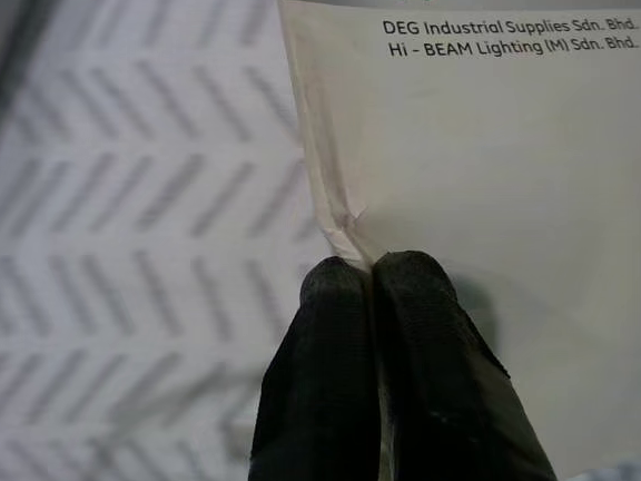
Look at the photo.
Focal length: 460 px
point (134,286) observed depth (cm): 15.2
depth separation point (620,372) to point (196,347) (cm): 3.9
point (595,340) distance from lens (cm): 11.1
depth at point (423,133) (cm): 11.7
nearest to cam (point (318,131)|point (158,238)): point (318,131)
